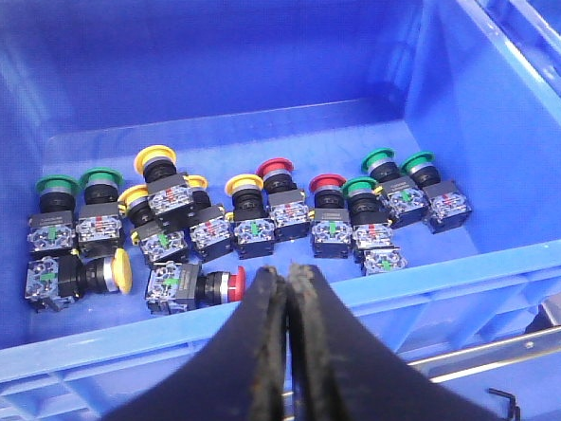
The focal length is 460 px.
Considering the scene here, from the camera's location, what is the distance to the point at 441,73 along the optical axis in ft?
1.49

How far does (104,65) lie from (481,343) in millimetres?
418

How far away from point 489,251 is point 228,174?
264mm

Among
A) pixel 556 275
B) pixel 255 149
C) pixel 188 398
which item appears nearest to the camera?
pixel 188 398

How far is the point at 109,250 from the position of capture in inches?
16.27

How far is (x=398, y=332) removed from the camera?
0.31 meters

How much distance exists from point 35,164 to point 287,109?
0.27 m

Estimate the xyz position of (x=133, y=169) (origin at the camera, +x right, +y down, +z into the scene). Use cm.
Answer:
(-15.3, -4.3, 48.4)

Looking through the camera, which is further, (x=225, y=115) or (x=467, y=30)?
(x=225, y=115)

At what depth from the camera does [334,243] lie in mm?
413

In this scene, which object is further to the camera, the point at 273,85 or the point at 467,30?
the point at 273,85

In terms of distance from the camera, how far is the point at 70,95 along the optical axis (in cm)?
46.6

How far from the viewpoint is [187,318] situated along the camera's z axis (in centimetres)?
22.8

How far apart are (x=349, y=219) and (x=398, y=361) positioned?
1.153 ft

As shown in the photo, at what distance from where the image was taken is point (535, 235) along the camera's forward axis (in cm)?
36.7

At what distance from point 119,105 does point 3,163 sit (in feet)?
0.47

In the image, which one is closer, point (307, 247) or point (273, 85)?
point (307, 247)

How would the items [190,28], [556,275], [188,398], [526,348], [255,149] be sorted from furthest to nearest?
[255,149], [190,28], [526,348], [556,275], [188,398]

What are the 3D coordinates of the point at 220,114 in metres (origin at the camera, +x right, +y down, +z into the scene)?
(-0.069, -0.111, 0.530)

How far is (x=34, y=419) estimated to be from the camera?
27.0 cm

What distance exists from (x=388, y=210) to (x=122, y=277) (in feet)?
0.80

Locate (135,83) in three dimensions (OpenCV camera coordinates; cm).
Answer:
(-14.7, -12.9, 47.2)

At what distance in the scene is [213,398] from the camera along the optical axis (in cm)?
6.4
